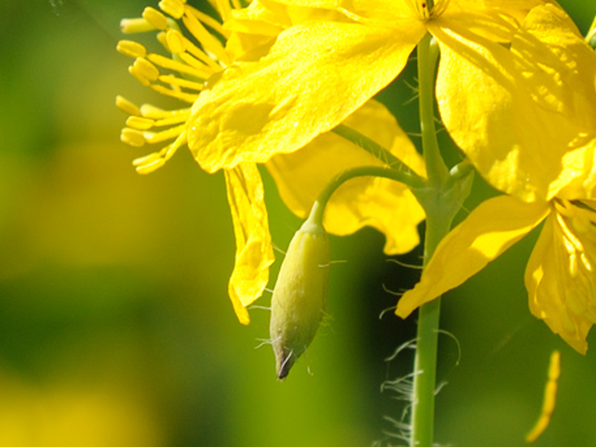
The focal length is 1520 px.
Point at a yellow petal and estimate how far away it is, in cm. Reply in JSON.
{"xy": [295, 89], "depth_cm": 6.6}
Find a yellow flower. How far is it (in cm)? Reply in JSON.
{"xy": [344, 5], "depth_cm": 7.0}
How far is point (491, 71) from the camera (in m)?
0.07
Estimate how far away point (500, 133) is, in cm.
6.4
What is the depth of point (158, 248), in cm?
12.1
